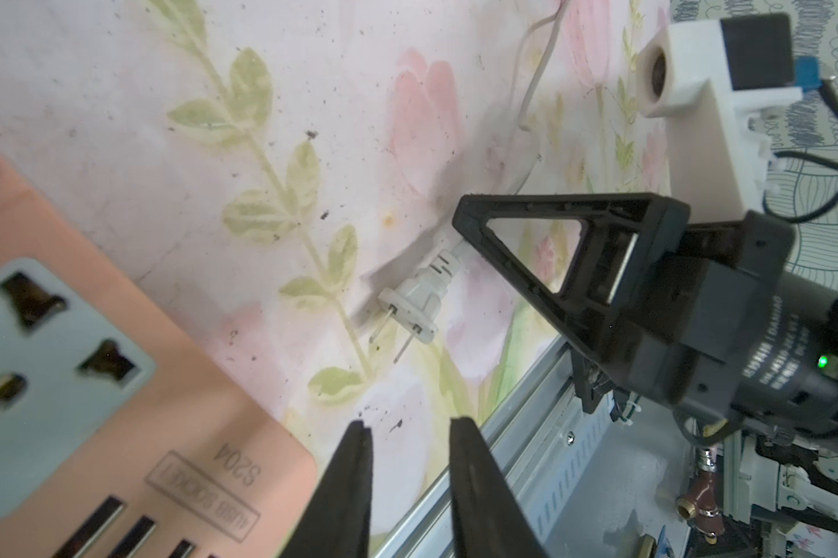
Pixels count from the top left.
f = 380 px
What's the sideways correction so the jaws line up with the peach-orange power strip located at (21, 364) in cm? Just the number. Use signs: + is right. -7.3
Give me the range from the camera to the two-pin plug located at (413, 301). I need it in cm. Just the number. 17.2
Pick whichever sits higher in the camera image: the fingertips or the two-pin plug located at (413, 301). the two-pin plug located at (413, 301)
